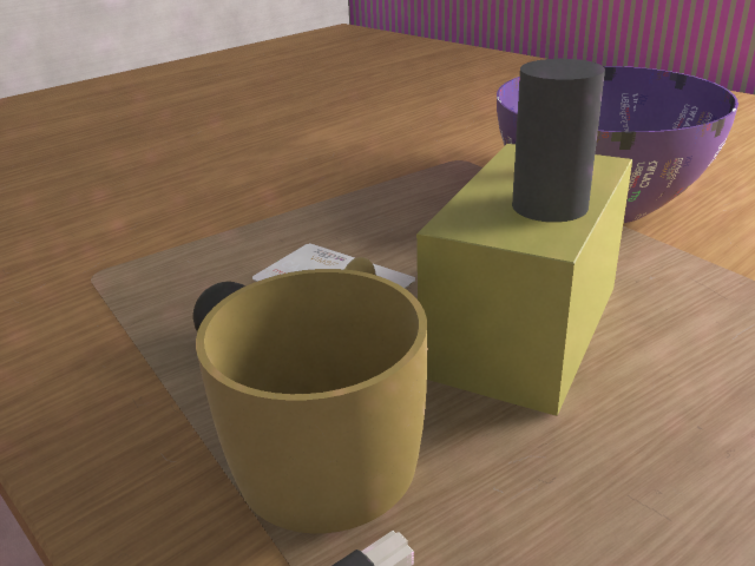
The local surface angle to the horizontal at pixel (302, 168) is 0°.
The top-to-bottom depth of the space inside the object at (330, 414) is 2.4 inches.
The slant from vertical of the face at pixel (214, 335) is 0°.
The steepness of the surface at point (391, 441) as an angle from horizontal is 87°.
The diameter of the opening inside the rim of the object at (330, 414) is 3.1 inches.
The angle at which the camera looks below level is 31°.
